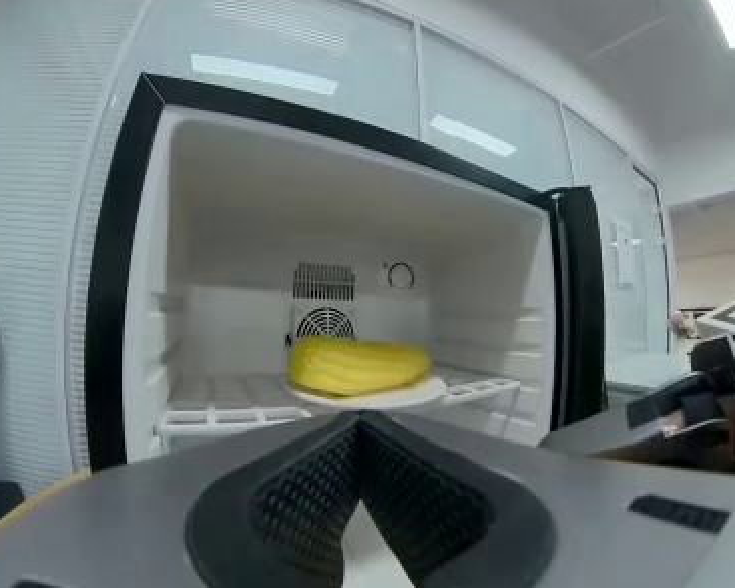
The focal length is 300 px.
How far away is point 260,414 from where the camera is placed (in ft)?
0.691

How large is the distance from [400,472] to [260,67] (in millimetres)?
1114

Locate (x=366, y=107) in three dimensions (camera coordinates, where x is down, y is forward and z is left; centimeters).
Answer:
(-65.2, 94.2, 0.1)

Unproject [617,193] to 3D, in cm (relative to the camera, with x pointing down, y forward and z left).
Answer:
(-69.5, 177.4, -182.8)

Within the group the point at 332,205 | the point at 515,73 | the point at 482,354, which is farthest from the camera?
the point at 515,73

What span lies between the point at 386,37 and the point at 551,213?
3.964 feet

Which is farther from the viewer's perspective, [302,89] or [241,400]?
[302,89]

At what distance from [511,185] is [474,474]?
276 mm

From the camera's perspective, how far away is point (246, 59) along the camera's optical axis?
2.533 feet

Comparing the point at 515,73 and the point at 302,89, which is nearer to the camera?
the point at 302,89

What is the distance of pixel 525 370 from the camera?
31.6 centimetres

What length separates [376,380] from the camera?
0.841ft

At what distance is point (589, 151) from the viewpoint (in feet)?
5.308

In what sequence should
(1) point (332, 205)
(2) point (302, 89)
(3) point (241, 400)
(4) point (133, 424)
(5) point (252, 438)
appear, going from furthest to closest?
(2) point (302, 89), (1) point (332, 205), (3) point (241, 400), (4) point (133, 424), (5) point (252, 438)

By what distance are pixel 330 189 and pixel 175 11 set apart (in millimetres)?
1151

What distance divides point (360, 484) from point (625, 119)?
3553mm

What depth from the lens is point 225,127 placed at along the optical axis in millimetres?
152

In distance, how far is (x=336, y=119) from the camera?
182 millimetres

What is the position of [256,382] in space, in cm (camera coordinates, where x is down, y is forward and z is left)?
(9.5, 30.6, 11.7)

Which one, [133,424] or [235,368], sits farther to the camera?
[235,368]

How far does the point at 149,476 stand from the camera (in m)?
0.060

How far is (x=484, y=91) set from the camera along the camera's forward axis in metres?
1.211

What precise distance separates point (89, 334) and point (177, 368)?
0.494 feet
